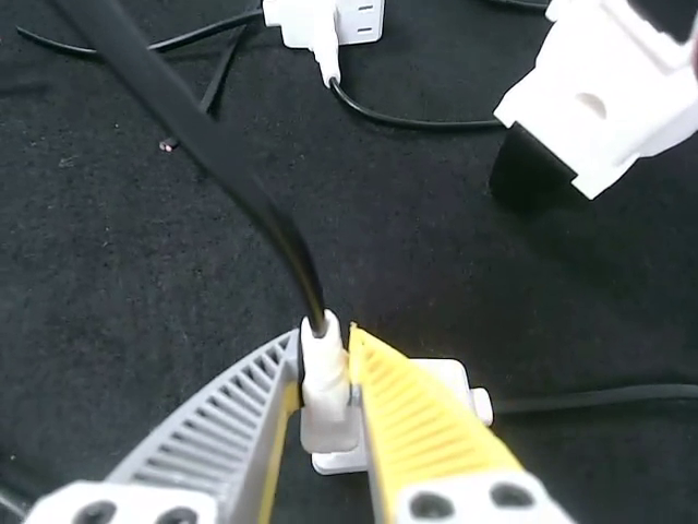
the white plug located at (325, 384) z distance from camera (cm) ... 11.7
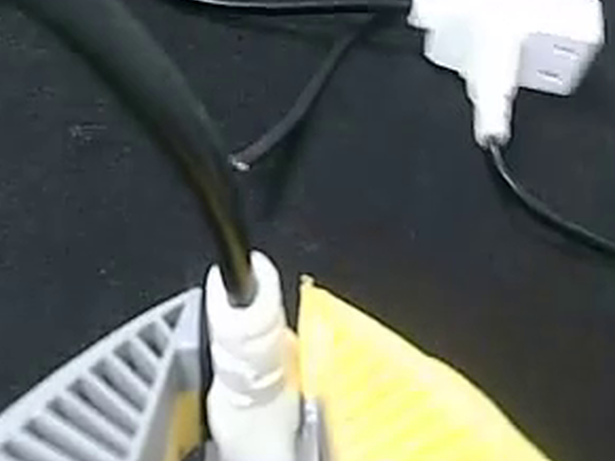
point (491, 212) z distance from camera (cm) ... 28.5
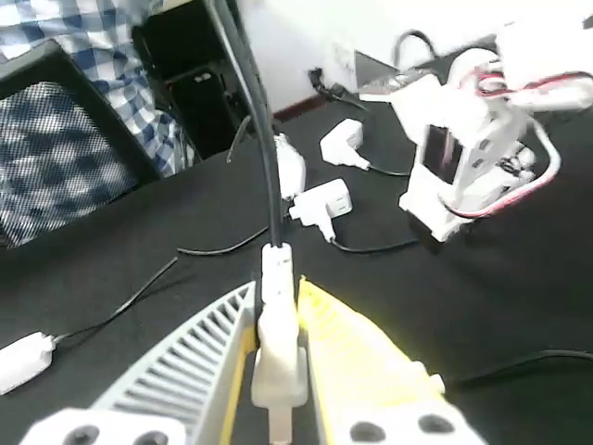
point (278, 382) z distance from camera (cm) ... 12.0
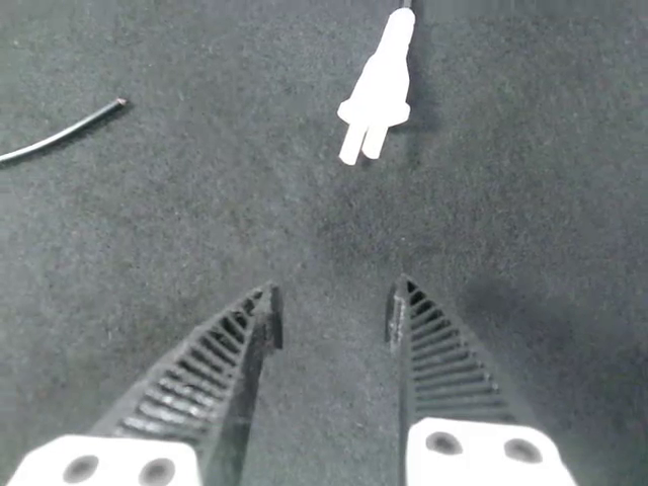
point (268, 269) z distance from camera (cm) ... 15.8
